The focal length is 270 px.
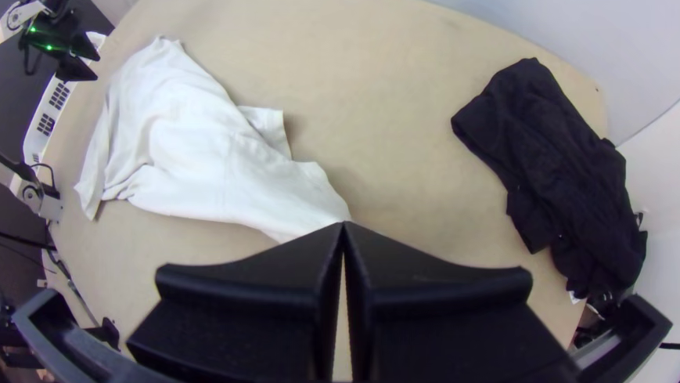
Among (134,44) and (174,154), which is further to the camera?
(134,44)

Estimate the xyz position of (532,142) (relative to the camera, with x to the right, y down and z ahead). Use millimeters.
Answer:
(216, -48, 241)

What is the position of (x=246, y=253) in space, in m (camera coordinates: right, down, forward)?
(-0.106, 0.072, 0.290)

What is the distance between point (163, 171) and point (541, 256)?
492 mm

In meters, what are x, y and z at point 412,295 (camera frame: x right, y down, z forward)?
(0.011, 0.017, 0.039)

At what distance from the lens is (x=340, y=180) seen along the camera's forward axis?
297mm

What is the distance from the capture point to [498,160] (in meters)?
0.260

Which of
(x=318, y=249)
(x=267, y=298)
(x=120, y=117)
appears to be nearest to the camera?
(x=267, y=298)

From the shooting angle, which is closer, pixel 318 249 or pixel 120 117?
pixel 318 249

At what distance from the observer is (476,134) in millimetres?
265

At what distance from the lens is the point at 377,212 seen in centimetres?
28.4

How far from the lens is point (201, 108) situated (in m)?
0.294

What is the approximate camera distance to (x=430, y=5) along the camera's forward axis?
344 millimetres

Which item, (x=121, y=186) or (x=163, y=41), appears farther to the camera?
(x=163, y=41)

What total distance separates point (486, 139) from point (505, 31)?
235 mm

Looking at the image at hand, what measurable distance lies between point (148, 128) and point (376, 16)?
39.5cm

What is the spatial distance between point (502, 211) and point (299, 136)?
25.5 cm

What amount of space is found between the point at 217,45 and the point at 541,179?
50.9 centimetres

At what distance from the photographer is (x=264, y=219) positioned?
9.43 inches

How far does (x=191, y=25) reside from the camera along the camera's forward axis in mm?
401

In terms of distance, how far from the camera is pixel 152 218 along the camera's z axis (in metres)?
0.314

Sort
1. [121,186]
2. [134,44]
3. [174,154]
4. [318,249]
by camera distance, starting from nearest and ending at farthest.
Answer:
[318,249]
[174,154]
[121,186]
[134,44]

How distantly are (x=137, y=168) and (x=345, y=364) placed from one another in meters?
0.400
